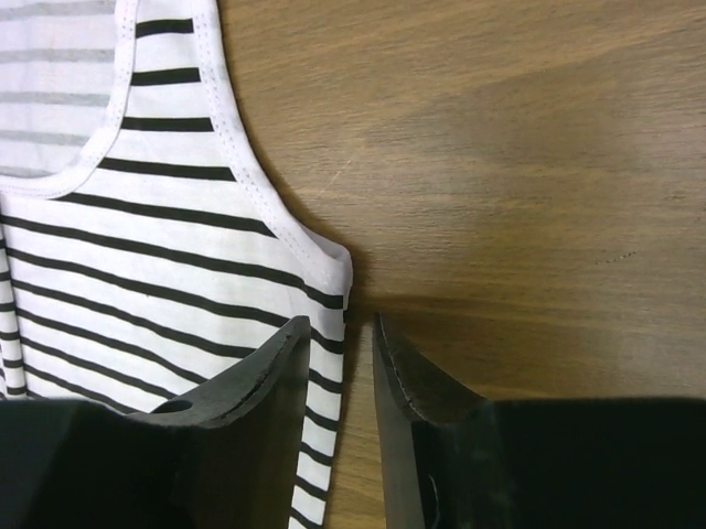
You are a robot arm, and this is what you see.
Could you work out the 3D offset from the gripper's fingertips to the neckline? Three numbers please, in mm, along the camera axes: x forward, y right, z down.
(61, -140, -60)
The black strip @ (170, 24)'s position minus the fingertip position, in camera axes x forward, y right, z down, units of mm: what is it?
(14, -65, -111)
